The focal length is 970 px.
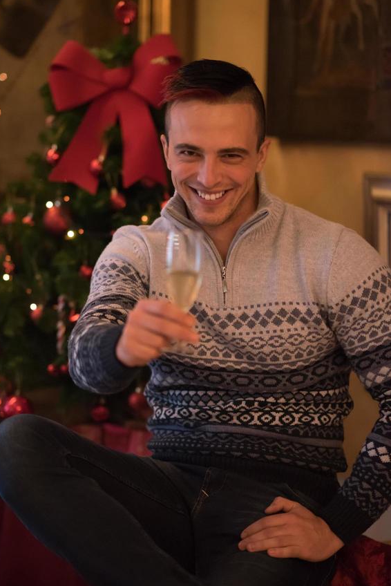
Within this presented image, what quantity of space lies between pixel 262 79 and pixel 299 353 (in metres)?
1.72

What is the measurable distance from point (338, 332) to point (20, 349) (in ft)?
4.63

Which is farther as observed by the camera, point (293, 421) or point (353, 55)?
point (353, 55)

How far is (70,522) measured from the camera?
68.3 inches

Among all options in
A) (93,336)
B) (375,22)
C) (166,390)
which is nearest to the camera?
(93,336)

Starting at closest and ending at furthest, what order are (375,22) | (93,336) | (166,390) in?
(93,336) → (166,390) → (375,22)

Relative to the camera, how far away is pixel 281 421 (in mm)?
2006

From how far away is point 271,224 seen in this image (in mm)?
2124

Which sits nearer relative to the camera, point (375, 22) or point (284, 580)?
point (284, 580)

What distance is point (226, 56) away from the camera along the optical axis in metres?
3.63

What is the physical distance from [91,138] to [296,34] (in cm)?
79

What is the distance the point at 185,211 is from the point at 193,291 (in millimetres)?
672

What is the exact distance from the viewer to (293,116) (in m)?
3.28

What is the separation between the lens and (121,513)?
5.79 ft

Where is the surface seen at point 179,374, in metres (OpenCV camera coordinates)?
(-0.03, 0.17, 2.06)

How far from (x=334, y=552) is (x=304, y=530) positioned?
0.28 ft

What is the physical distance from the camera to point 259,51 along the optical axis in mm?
3495

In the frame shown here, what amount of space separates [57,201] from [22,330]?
0.43 metres

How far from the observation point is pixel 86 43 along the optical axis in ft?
12.4

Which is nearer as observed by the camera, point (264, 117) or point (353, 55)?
point (264, 117)

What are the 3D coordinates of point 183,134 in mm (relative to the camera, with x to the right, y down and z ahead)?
(-26, -337, 2075)

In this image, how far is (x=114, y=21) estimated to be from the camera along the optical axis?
380cm

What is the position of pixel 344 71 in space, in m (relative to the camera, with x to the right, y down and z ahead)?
(0.47, -0.71, 3.11)
